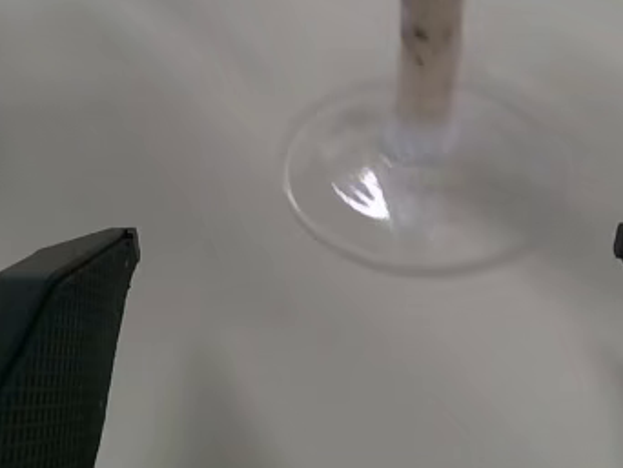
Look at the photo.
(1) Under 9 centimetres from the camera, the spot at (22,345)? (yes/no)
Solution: Yes
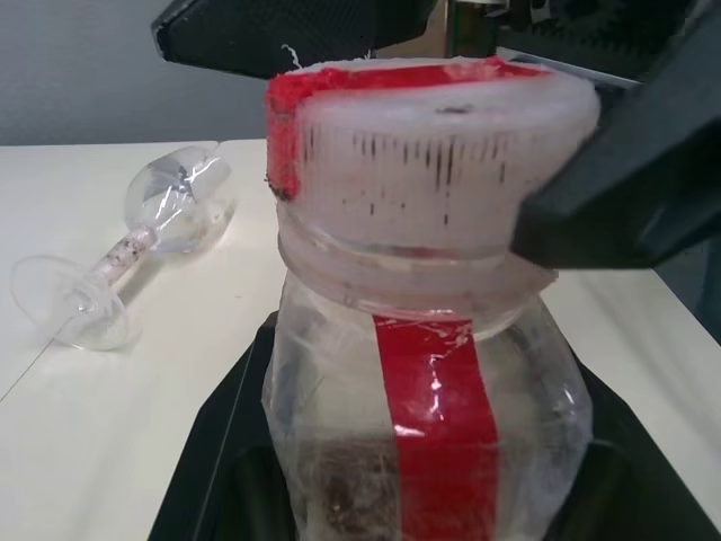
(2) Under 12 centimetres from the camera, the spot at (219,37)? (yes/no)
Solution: Yes
